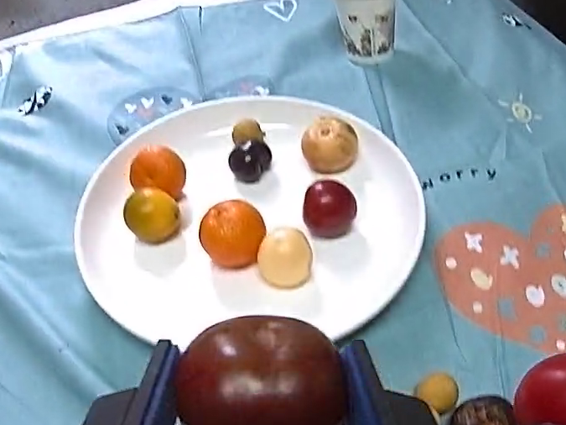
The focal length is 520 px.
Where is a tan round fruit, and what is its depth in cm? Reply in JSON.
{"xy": [283, 254], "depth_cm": 33.1}
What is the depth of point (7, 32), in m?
1.03
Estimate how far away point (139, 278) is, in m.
0.36
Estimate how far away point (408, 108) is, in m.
0.47
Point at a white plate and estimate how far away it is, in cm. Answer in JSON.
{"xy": [167, 291], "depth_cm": 35.1}
